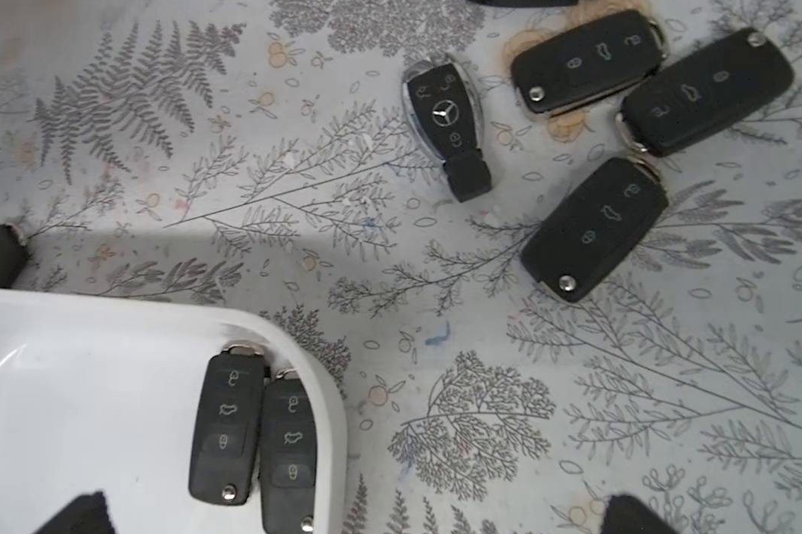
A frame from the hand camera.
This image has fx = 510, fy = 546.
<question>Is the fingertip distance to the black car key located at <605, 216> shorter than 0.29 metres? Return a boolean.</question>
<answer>True</answer>
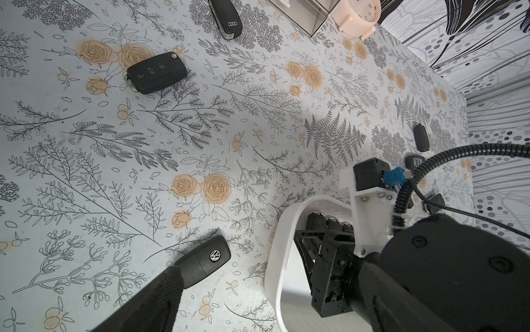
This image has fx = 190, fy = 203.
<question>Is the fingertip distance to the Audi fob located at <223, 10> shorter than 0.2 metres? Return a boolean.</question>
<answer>False</answer>
